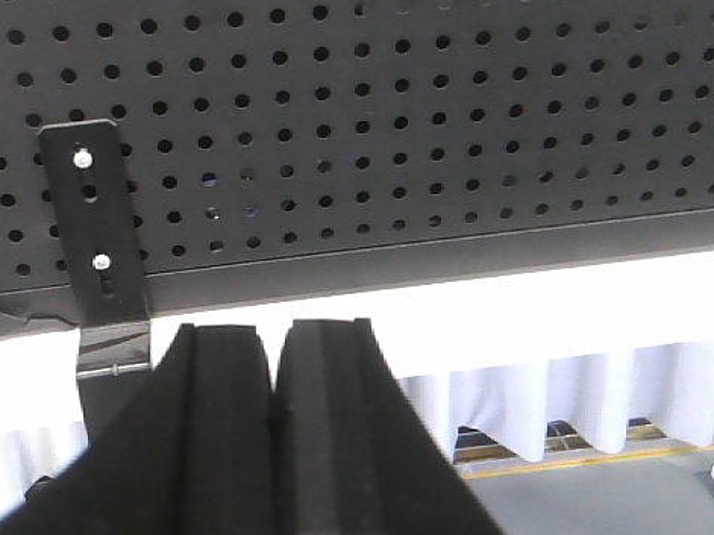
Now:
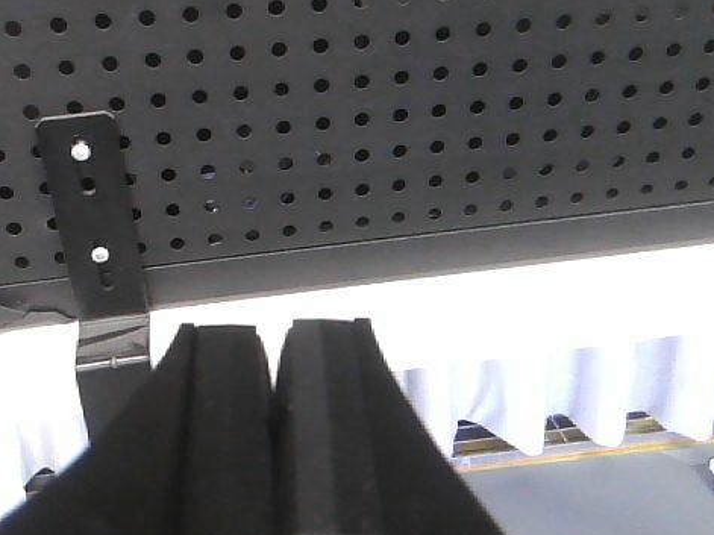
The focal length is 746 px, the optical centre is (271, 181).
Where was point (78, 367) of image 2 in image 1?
[78, 374]
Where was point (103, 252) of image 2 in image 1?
[105, 259]
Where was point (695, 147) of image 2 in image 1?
[695, 155]
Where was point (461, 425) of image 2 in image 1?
[462, 431]
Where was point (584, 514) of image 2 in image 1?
[585, 521]
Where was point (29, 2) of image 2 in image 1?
[32, 11]
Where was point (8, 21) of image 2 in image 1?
[11, 30]
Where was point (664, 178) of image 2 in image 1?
[665, 185]
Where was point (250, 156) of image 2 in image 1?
[251, 164]
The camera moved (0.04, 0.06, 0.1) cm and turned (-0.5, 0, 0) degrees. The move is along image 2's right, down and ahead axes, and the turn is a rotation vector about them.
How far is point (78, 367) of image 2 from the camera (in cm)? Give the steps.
Match in image 1: (78, 374)
Lens distortion: small
With the camera's turn undone = (78, 374) rotated by (0.5, 0, 0) degrees = (78, 367)
Shift in x = 78 - 78 = 0 px, too small to triangulate
Depth by eye ~ 29.9 cm
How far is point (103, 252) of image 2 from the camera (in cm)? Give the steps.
Match in image 1: (105, 259)
Lens distortion: small
With the camera's turn undone = (105, 259) rotated by (0.5, 0, 0) degrees = (105, 252)
Shift in x = 105 - 103 = 2 px, too small to triangulate
Depth by eye ~ 31.0 cm
